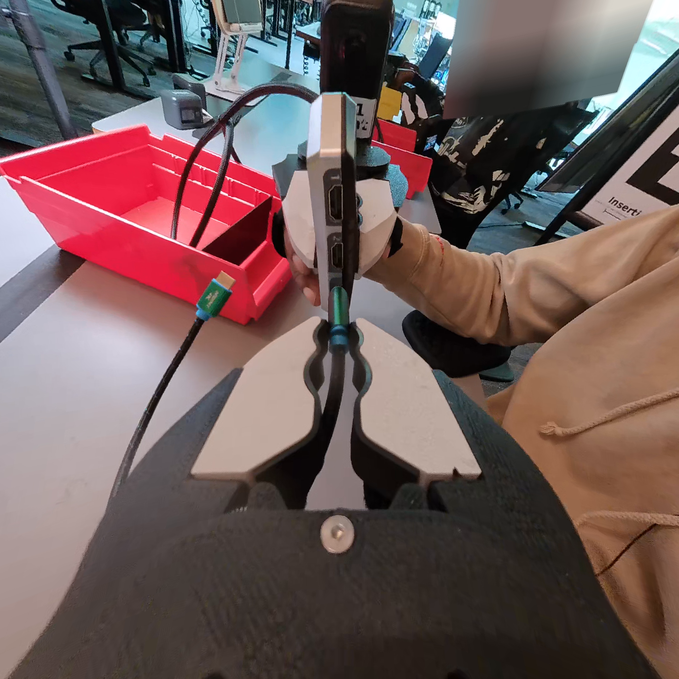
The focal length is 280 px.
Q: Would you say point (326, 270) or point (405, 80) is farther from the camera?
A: Point (405, 80).
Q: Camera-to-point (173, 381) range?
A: About 12.0in.
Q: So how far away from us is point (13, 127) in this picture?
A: About 67.6in.
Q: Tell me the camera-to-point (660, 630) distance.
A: About 8.6in.
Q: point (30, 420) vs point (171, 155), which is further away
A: Point (171, 155).
